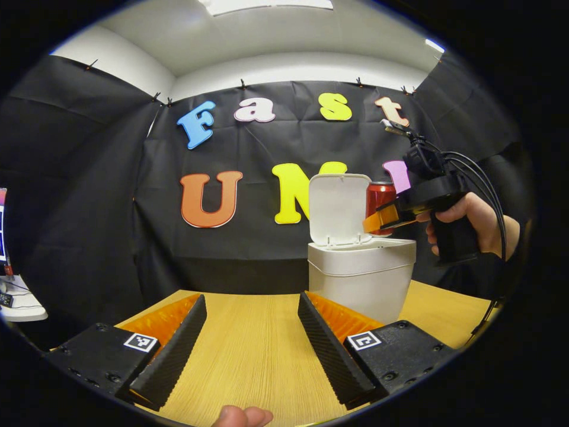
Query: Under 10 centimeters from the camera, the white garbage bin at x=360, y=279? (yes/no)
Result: no
